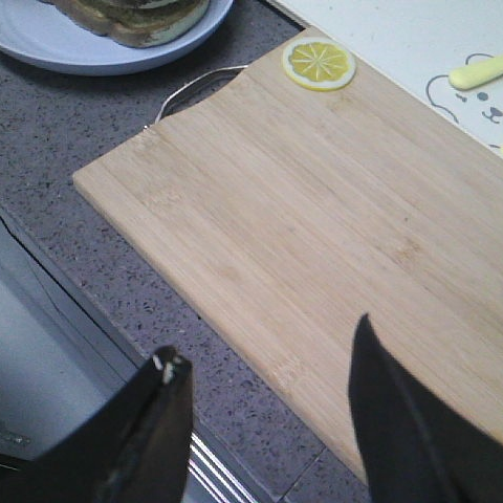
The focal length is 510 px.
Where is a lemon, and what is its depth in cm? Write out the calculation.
Position in the image: (318, 63)
Endpoints: (282, 63), (355, 63)
Size in the image = 355 - 282 = 73 px
True size: about 5.9 cm
Depth = focal length * true size / size in the image = 510 * 5.9 / 73 = 41.2 cm
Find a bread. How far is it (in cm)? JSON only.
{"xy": [138, 23], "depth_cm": 41.0}
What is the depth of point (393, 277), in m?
0.322
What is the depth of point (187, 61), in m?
0.426
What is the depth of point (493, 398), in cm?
28.8
